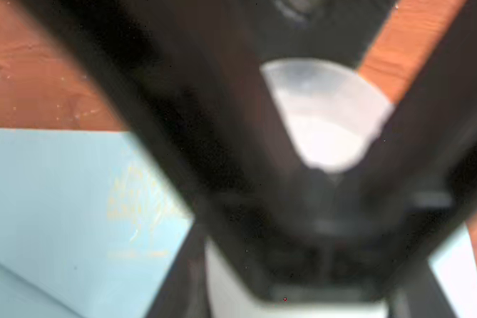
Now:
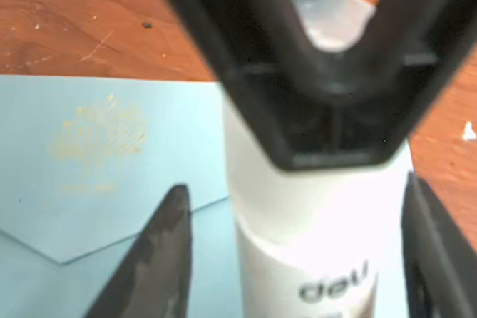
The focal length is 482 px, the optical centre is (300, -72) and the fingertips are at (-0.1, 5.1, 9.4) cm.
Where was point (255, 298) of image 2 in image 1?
out of view
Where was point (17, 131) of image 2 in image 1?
[68, 192]
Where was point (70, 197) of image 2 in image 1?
[120, 264]
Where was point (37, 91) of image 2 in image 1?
[86, 148]
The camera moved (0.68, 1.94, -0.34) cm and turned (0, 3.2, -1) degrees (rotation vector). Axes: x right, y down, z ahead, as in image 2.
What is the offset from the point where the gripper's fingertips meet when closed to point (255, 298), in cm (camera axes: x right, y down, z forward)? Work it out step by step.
Same point in image 1: out of view, so can't triangulate
Depth by eye ≈ 7.7 cm
Right of the camera ≈ -0.7 cm
Down from the camera ≈ 5.5 cm
Offset = (right, down, depth) - fingertips = (-0.7, 5.5, 7.7) - (-0.1, 5.1, 9.4) = (-0.6, 0.4, -1.7) cm
Between the fingers? yes
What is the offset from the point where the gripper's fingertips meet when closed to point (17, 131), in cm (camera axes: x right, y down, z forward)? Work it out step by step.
Same point in image 1: (68, 192)
Lens distortion: small
Without the rotation = (68, 192) rotated by (0, -3.2, 1) degrees = (29, 195)
Disparity in y = 195 - 131 = 64 px
Pixels from centre = 195 - (-72) = 267 px
Depth = (focal length * move down - pixels from centre * move ahead) / disparity = (482 * 1.94 - 267 * (-0.34)) / 64 = (935.08 - (-90.78)) / 64 = 1025.86 / 64 = 16.0 cm
Right of the camera ≈ -9.4 cm
Down from the camera ≈ 6.3 cm
Offset = (right, down, depth) - fingertips = (-9.4, 6.3, 16.0) - (-0.1, 5.1, 9.4) = (-9.3, 1.2, 6.6) cm
Between the fingers? no
